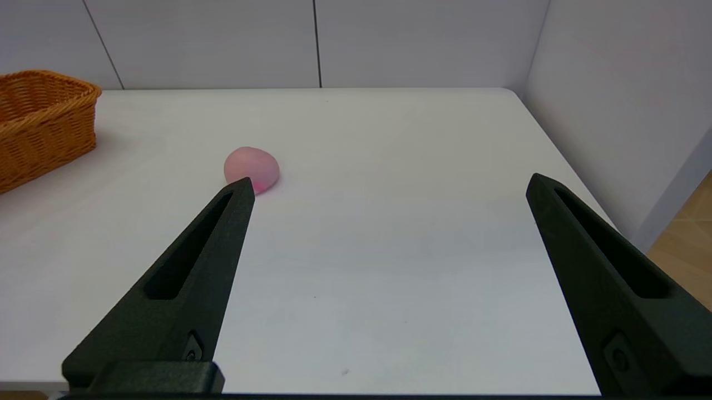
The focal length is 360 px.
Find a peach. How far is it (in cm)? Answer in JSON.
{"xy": [251, 168], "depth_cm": 39.7}
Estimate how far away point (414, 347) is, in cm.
28.1
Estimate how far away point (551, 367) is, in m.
0.27
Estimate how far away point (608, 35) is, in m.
0.44
